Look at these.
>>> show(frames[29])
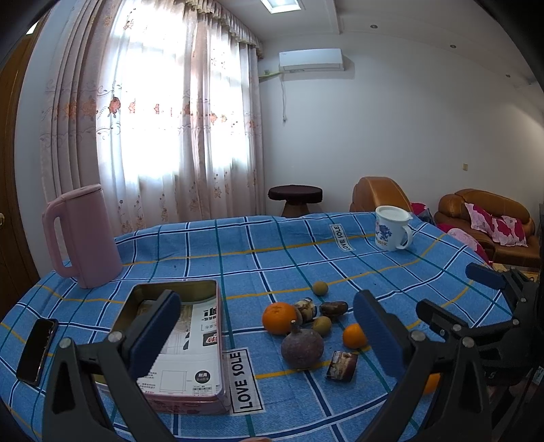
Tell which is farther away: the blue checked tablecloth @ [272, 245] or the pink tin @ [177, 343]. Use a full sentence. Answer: Between the blue checked tablecloth @ [272, 245] and the pink tin @ [177, 343], the greater distance from the camera belongs to the blue checked tablecloth.
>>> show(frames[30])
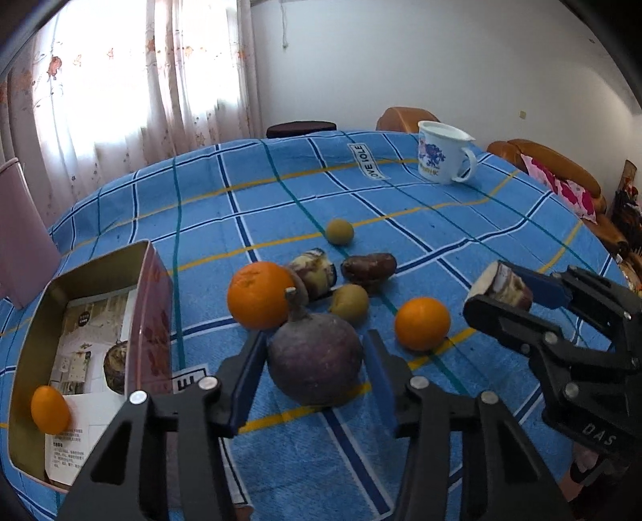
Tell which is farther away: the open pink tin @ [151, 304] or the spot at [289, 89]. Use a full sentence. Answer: Comparing the open pink tin @ [151, 304] with the spot at [289, 89], the object at greater depth is the spot at [289, 89].
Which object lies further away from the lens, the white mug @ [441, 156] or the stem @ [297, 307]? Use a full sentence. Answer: From the camera's viewpoint, the farther of the white mug @ [441, 156] and the stem @ [297, 307] is the white mug.
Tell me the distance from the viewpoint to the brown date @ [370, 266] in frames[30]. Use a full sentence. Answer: The range from the camera to the brown date @ [370, 266] in frames[30] is 6.8 inches.
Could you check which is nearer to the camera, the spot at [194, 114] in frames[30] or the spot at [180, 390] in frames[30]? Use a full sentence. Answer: Of the spot at [180, 390] in frames[30] and the spot at [194, 114] in frames[30], the one nearer the lens is the spot at [180, 390] in frames[30].
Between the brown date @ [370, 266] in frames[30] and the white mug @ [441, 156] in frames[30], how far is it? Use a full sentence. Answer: The straight-line distance between the white mug @ [441, 156] in frames[30] and the brown date @ [370, 266] in frames[30] is 11.7 inches.
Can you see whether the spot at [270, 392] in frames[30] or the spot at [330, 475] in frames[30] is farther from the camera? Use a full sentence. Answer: Looking at the spot at [270, 392] in frames[30] and the spot at [330, 475] in frames[30], the one further back is the spot at [270, 392] in frames[30].
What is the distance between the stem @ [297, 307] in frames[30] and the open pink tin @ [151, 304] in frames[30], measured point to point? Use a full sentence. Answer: The Euclidean distance from the stem @ [297, 307] in frames[30] to the open pink tin @ [151, 304] in frames[30] measures 4.2 inches.
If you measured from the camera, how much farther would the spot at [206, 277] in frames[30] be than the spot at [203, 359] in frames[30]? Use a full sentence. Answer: Relative to the camera, the spot at [206, 277] in frames[30] is deeper than the spot at [203, 359] in frames[30] by 2.4 inches.
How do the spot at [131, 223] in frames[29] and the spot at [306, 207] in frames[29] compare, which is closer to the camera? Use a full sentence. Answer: The spot at [131, 223] in frames[29] and the spot at [306, 207] in frames[29] differ in depth, and the closer of them is the spot at [131, 223] in frames[29].
